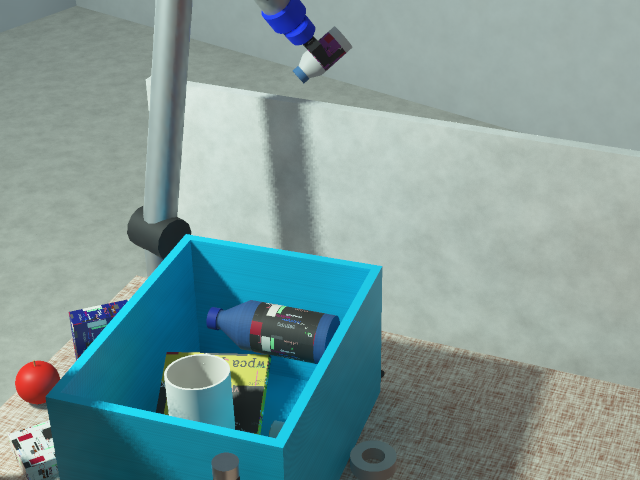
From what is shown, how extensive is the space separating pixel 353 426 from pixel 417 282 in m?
0.40

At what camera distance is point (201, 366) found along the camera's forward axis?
1475 millimetres

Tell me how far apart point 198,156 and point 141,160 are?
2.38m

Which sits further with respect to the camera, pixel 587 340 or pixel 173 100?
pixel 587 340

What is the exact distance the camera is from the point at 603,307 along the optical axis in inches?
70.09

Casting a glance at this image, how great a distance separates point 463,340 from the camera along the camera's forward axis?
191.8 centimetres

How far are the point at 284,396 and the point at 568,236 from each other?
0.50 meters

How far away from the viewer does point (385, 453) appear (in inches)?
61.04

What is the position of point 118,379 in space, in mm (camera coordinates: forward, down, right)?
(1497, 184, -266)

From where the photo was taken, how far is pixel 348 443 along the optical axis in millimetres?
1552

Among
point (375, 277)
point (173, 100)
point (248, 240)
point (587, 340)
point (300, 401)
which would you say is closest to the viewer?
point (300, 401)

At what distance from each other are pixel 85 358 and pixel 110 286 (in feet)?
7.06

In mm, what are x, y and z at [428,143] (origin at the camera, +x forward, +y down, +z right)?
(1762, -150, 168)

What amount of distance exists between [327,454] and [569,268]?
546 mm

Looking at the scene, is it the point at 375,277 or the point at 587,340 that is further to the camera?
the point at 587,340

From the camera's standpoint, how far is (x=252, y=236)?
1989mm

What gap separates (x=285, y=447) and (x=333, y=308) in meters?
0.39

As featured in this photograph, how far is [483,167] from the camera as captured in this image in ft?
5.72

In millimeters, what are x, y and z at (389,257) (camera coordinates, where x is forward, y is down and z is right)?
(1895, 29, 116)

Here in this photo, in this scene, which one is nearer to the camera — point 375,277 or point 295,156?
point 375,277

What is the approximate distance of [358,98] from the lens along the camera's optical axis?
4.75 metres

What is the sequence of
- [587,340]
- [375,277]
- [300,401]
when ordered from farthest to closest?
[587,340] > [375,277] > [300,401]

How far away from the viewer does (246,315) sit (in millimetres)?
1502
